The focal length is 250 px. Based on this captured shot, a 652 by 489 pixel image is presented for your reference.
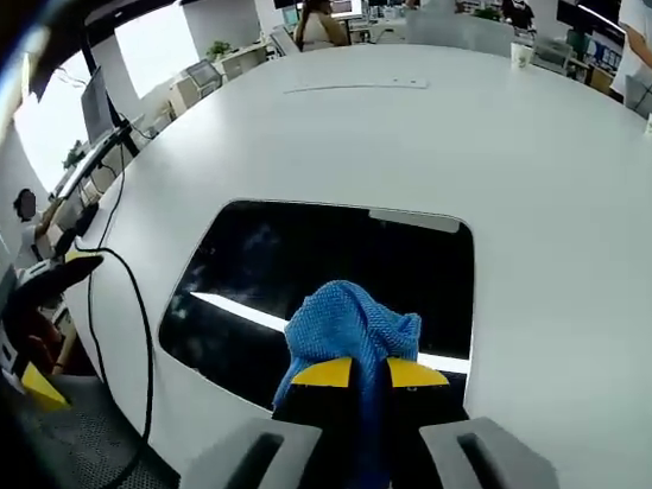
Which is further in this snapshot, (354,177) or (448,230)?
(354,177)

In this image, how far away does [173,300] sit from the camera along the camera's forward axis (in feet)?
0.61

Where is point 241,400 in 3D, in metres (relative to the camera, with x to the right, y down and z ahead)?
(-0.055, 0.096, 0.127)

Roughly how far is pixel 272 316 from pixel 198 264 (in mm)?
96

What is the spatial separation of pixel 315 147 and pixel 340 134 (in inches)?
1.49

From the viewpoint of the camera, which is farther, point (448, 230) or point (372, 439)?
point (448, 230)

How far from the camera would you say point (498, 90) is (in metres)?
0.33

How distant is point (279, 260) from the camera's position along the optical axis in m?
0.18

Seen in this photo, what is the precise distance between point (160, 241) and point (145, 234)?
2.01 inches

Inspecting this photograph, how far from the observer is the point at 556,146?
8.02 inches

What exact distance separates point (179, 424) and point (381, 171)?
275 mm

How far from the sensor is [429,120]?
0.902ft

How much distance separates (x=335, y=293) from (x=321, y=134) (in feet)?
0.79

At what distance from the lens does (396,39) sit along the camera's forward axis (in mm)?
1797

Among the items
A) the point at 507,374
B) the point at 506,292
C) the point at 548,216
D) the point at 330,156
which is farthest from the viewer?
the point at 330,156

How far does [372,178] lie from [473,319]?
0.494 ft

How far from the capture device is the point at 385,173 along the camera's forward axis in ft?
0.73

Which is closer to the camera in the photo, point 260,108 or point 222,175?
point 222,175

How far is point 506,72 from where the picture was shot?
16.09 inches

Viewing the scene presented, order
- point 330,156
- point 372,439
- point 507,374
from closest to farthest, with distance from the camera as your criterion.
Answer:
1. point 372,439
2. point 507,374
3. point 330,156

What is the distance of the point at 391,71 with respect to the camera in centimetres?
44.6

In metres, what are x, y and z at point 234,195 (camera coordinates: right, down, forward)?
(-0.101, -0.053, 0.257)

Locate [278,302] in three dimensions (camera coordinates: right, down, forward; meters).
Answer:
(-0.032, 0.038, 0.162)
